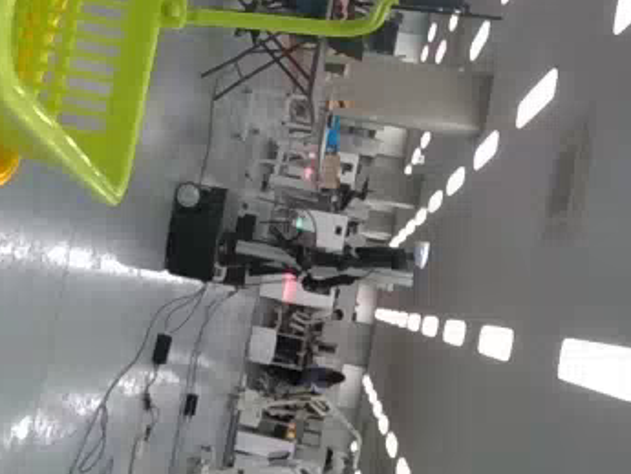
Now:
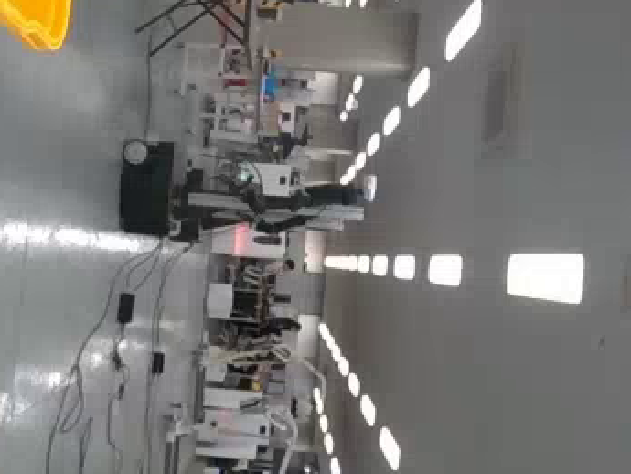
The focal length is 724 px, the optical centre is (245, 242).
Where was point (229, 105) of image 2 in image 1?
[291, 151]
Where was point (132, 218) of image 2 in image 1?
[177, 261]
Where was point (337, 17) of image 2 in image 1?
[409, 74]
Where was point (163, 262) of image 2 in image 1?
[206, 305]
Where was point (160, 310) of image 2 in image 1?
[198, 352]
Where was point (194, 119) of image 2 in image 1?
[254, 164]
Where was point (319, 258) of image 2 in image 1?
[369, 310]
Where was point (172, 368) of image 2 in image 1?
[206, 409]
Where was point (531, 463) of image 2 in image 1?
out of view
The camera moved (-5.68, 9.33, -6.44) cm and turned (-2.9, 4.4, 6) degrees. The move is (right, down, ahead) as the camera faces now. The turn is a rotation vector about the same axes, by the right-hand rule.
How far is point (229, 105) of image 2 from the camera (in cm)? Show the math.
Match in image 1: (291, 151)
Lens distortion: small
With the camera's turn undone = (291, 151) rotated by (2.9, -4.4, -6) degrees = (224, 112)
Parallax in y = 112 − 105 = 7 px, too small to triangulate
Depth by eye ≈ 769.7 cm
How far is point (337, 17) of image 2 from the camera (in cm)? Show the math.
Match in image 1: (409, 74)
Lens distortion: small
With the camera's turn undone = (409, 74) rotated by (2.9, -4.4, -6) degrees = (333, 24)
Parallax in y = 24 − 17 = 7 px, too small to triangulate
Depth by eye ≈ 856.8 cm
